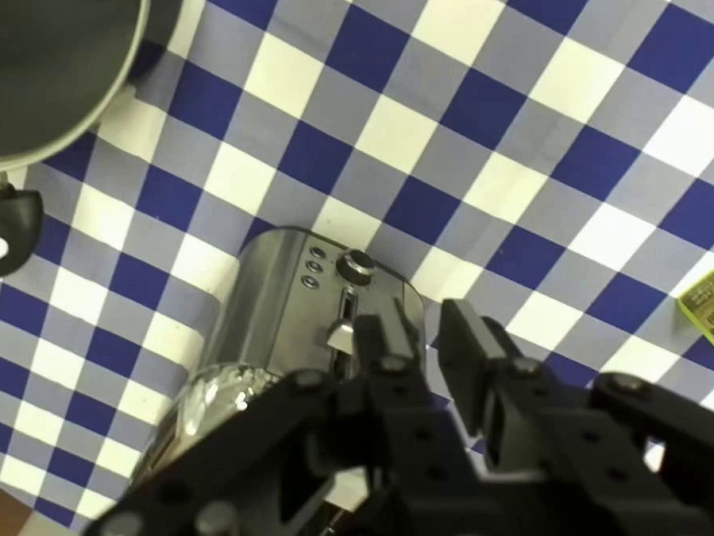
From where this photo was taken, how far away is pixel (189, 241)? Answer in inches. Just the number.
18
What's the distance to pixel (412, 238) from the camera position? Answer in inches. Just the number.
17
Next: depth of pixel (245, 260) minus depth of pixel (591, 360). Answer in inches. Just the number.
-3
